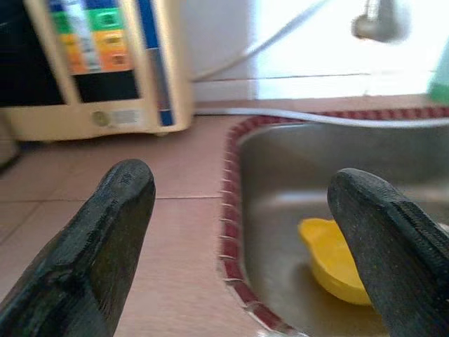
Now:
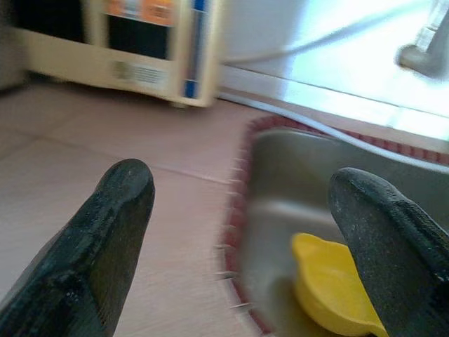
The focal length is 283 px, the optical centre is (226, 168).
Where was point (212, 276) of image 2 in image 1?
[219, 284]
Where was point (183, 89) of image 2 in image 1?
[160, 120]
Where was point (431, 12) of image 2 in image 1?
out of view
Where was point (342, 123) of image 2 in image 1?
[319, 105]
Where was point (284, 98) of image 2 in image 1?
[259, 97]
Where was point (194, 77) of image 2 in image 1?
[167, 106]
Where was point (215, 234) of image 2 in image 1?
[215, 246]
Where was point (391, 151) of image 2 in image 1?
[371, 120]
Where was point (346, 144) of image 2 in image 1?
[326, 125]
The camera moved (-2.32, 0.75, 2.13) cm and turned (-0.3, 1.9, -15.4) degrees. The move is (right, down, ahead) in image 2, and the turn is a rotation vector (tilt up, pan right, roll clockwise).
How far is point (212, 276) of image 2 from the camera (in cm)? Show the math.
Match in image 1: (219, 284)
Lens distortion: small
Corrected for the turn = (219, 284) rotated by (0.3, -1.9, 15.4) degrees = (179, 275)
Shift in x = 179 − 212 = -33 px
Pixels from centre = 179 − 226 = -47 px
Depth = (focal length × move right − pixels from centre × move ahead) / shift = (283 × (-2.32) − (-47) × 2.13) / (-33) = (-656.56 − (-100.11)) / (-33) = -556.45 / (-33) = 16.9 cm
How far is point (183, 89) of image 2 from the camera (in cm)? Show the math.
Match in image 1: (160, 120)
Lens distortion: small
Corrected for the turn = (160, 120) rotated by (0.3, -1.9, 15.4) degrees = (166, 101)
Shift in x = 166 − 183 = -17 px
Pixels from centre = 166 − 226 = -60 px
Depth = (focal length × move right − pixels from centre × move ahead) / shift = (283 × (-2.32) − (-60) × 2.13) / (-17) = (-656.56 − (-127.8)) / (-17) = -528.76 / (-17) = 31.1 cm
